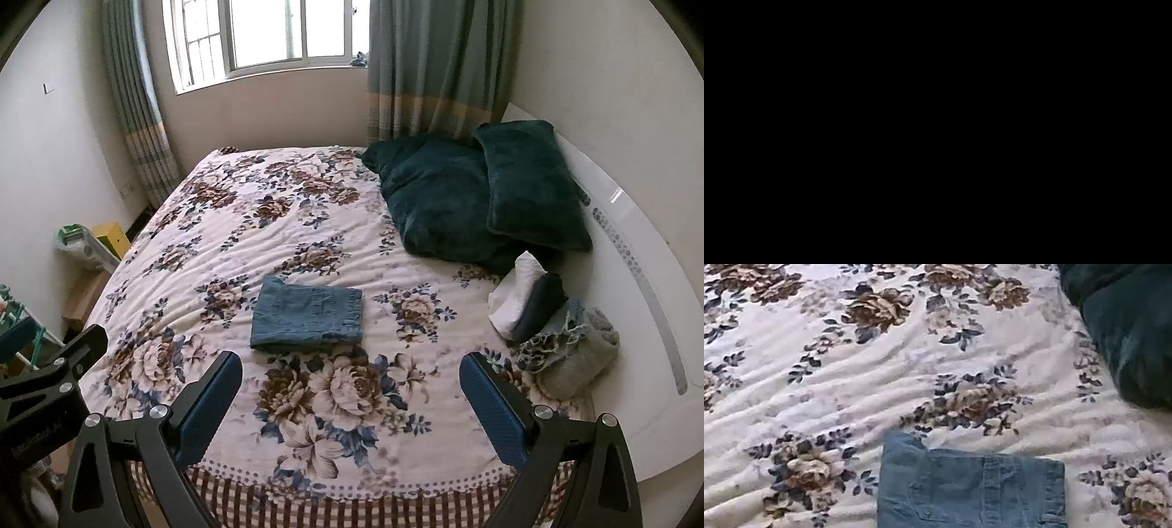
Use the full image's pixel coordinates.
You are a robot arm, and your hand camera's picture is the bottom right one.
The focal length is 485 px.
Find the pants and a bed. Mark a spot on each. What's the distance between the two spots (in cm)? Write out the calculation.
Pants: at (971, 503), depth ~ 72.8 cm
Bed: at (791, 377), depth ~ 98.1 cm
Offset across the image ~ 38.7 cm
Depth offset = 98.1 - 72.8 = 25.3 cm
Total distance = sqrt(offset across the image**2 + depth offset**2) = sqrt(38.7**2 + 25.3**2) = 46.2 cm
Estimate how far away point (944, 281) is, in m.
1.186
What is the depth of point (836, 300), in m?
1.159
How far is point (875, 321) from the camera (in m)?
1.090
